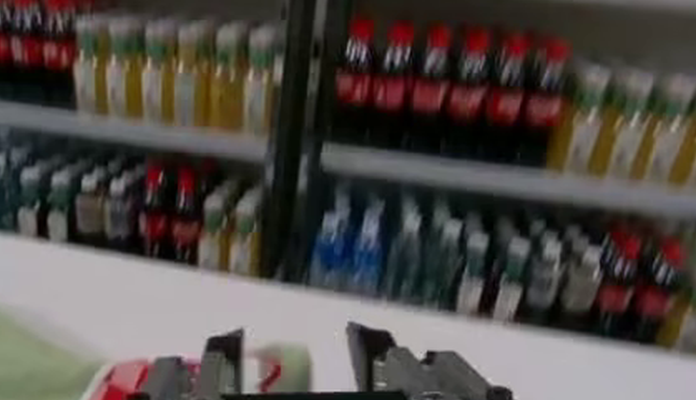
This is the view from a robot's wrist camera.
Please identify which of the spot at (426, 72) and the spot at (221, 19) is nearest the camera.
The spot at (426, 72)
Guess how far the spot at (407, 0) is from the lens.
1293 mm
I'd like the distance from the camera to the spot at (469, 143).
1107 mm
What's the camera's distance to the spot at (588, 181)?
1074 mm
Depth comparison between the spot at (206, 291) and the spot at (170, 141): which is farther?
The spot at (170, 141)
distance from the spot at (588, 181) to the spot at (221, 19)?
904 mm
